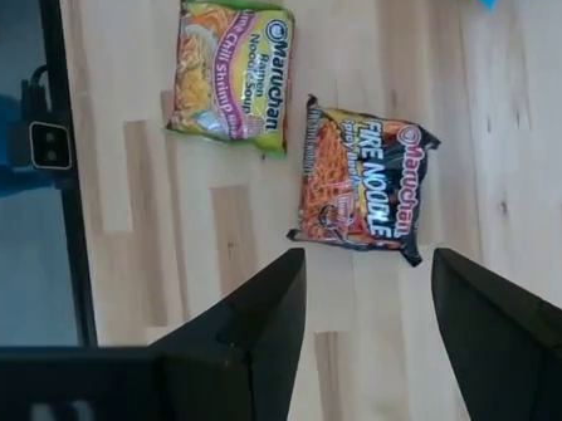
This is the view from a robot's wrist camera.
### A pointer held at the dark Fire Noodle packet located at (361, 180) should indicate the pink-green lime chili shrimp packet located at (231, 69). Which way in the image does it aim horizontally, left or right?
left

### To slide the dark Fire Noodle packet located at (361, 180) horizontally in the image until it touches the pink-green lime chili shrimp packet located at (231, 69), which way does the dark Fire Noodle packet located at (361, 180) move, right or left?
left

